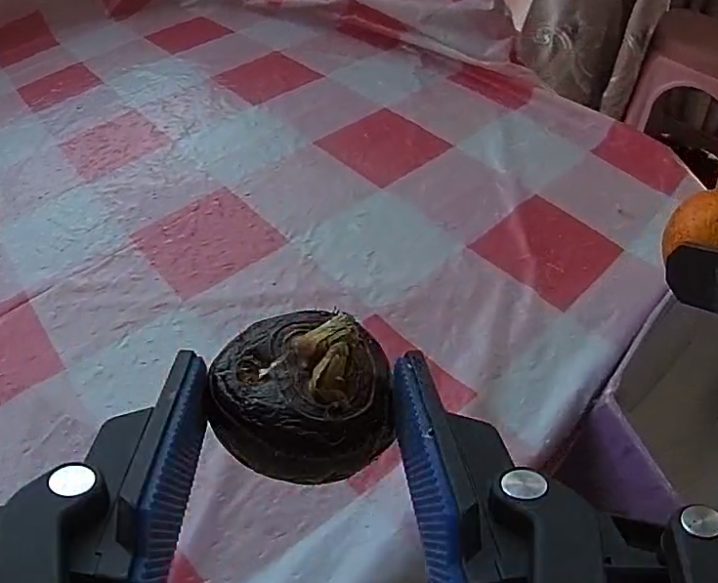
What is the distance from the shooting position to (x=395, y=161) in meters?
0.308

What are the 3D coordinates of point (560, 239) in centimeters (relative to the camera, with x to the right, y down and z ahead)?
(9.4, -2.2, 26.9)

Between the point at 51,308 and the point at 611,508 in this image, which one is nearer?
the point at 611,508

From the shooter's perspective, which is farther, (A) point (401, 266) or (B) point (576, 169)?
(B) point (576, 169)

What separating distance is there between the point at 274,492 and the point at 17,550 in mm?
132

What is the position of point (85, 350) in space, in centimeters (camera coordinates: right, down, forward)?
(-10.9, 2.6, 22.4)

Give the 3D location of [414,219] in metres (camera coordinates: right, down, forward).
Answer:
(0.026, -0.033, 0.279)

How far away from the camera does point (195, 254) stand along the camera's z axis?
0.262 metres

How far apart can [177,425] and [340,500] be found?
10.6 cm

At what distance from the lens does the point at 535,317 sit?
0.238 metres

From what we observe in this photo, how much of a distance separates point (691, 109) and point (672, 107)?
0.054 meters

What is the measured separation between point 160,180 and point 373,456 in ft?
0.739

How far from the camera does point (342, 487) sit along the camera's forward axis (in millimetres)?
190

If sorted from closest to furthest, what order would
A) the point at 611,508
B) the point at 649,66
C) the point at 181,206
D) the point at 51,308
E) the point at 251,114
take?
the point at 611,508, the point at 51,308, the point at 181,206, the point at 251,114, the point at 649,66

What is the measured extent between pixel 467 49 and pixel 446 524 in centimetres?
34.4

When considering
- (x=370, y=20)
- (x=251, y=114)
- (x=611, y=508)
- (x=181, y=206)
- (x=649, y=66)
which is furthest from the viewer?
(x=649, y=66)

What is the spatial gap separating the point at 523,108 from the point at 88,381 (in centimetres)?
28.3

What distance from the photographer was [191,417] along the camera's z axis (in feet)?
0.339

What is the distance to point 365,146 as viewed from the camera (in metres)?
0.318

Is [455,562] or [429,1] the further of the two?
[429,1]

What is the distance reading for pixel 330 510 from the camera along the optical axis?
0.606ft

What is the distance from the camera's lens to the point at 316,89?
0.361 meters

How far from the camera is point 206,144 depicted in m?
0.320
